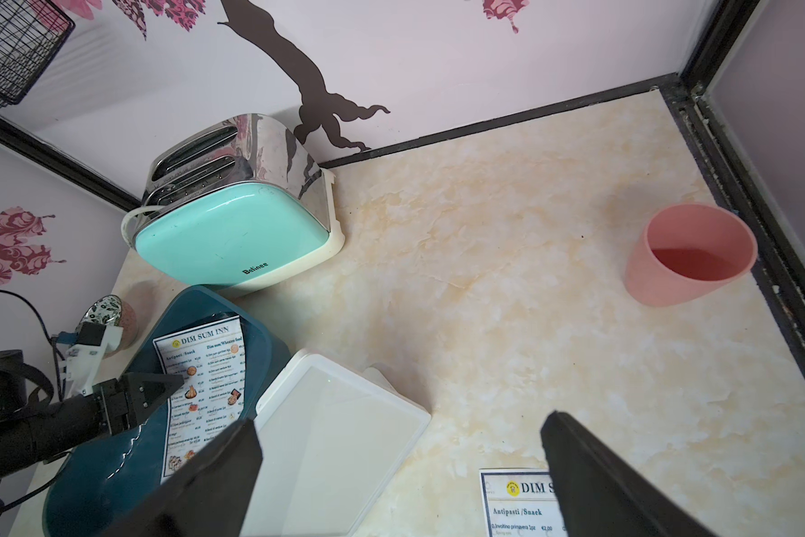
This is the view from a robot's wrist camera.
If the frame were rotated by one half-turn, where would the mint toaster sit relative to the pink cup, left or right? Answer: right
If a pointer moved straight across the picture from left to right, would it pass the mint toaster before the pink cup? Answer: yes
